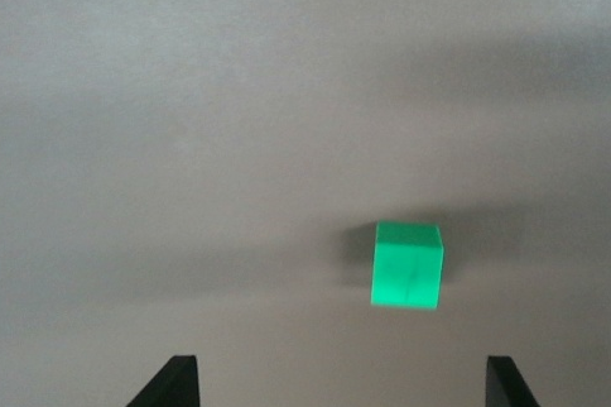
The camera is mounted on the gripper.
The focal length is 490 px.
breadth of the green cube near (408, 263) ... 3.4 centimeters
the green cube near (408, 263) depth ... 24.6 centimeters
